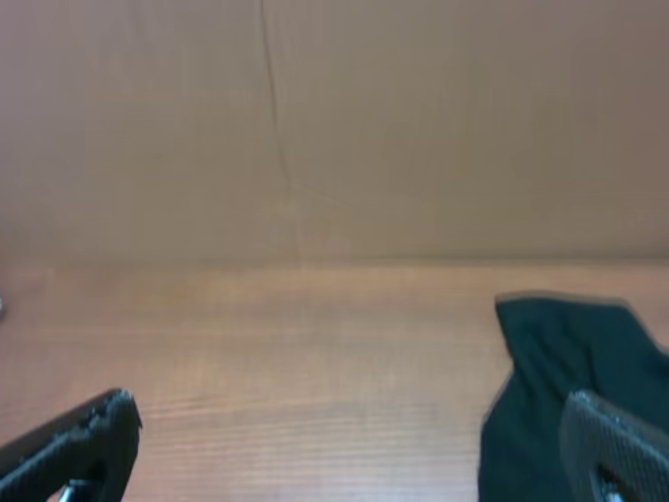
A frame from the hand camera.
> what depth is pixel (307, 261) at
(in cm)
72.4 centimeters
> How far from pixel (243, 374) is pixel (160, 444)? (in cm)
11.5 centimeters
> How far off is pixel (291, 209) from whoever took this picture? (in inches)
26.0 inches
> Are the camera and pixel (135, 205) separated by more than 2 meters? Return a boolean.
false
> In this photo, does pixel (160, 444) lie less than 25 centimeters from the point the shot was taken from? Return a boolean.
false
